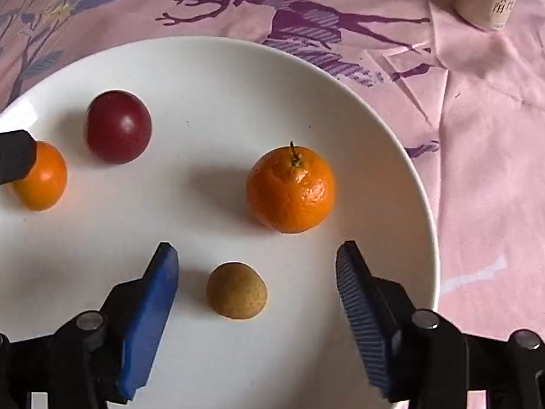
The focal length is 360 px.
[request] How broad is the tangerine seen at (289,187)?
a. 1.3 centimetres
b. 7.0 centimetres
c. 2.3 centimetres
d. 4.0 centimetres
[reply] d
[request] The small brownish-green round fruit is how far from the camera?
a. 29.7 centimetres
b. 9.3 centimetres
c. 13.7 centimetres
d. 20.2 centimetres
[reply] c
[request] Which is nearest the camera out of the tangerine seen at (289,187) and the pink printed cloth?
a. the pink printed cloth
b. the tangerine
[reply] b
